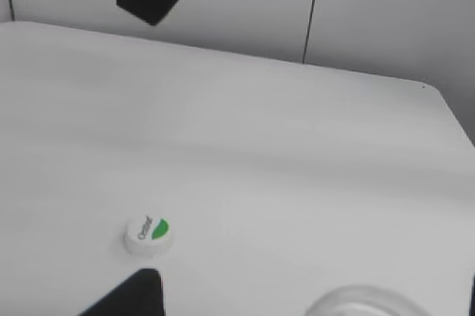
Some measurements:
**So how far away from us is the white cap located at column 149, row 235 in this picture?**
30.9 cm

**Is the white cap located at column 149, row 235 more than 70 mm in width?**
no

